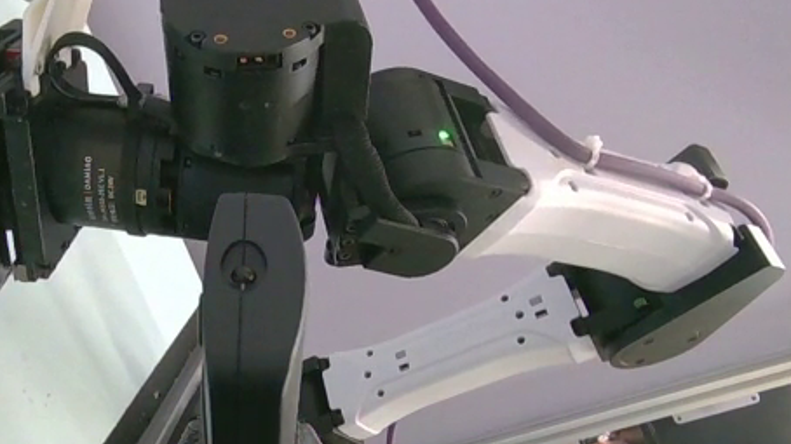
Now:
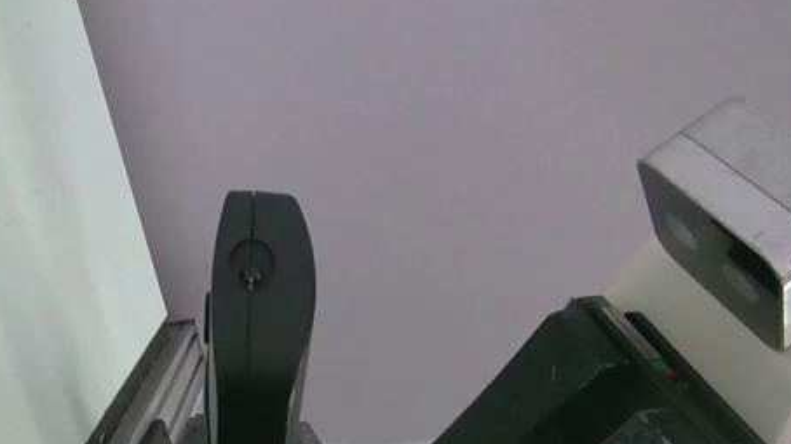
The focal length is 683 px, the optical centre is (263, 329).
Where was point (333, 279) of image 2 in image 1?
hidden
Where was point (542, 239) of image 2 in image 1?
hidden
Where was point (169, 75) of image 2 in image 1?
hidden
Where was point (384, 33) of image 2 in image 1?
[364, 9]
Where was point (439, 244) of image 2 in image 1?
hidden
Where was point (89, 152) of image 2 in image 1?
hidden
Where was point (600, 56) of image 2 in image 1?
out of view
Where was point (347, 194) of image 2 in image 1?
hidden
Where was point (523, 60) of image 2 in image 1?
[496, 9]
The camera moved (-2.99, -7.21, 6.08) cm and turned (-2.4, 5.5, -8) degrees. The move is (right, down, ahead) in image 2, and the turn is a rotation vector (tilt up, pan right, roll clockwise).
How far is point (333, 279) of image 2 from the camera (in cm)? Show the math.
Same point in image 1: hidden, so can't triangulate
Depth by eye ≈ 77.3 cm
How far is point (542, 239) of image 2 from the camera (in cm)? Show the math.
Same point in image 1: hidden, so can't triangulate
Depth by eye ≈ 72.7 cm
